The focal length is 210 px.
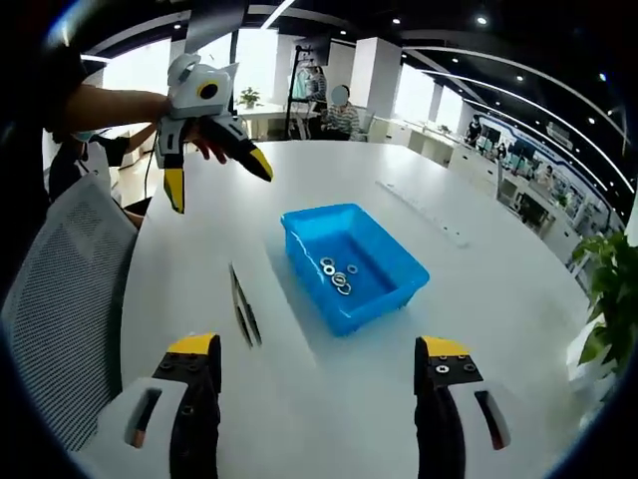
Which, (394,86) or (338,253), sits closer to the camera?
(338,253)

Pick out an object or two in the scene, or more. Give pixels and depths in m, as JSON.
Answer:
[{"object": "tweezers", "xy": [242, 304], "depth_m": 0.220}]

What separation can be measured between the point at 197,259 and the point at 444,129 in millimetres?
5909

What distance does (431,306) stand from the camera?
0.805ft

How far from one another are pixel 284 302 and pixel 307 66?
207.3 centimetres

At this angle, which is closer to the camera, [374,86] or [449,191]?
[449,191]

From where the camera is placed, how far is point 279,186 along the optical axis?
0.46 meters

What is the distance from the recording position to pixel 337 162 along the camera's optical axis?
2.095 feet

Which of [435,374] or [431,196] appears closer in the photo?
[435,374]

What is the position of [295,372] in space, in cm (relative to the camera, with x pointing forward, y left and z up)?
(17.0, 2.3, -12.1)

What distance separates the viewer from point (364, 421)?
136 millimetres

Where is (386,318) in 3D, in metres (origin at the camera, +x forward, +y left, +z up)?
(0.228, -0.077, -0.088)

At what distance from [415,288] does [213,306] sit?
0.22 metres

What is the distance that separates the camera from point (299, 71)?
1.47 meters

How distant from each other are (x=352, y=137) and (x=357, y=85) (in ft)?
7.62

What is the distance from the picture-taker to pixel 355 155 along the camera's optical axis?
73.7 cm

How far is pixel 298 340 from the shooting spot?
197 mm

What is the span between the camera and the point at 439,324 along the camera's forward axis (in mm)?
223
